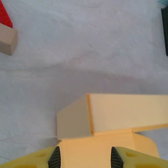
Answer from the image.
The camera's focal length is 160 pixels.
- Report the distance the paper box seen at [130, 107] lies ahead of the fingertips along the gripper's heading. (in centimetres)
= 8.8
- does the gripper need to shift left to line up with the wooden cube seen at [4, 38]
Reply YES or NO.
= YES
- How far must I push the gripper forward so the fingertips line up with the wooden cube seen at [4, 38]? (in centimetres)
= 17.1
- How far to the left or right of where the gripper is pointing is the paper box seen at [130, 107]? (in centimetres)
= 5.3 to the right
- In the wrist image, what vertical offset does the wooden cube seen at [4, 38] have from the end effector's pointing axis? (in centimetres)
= 4.8 up
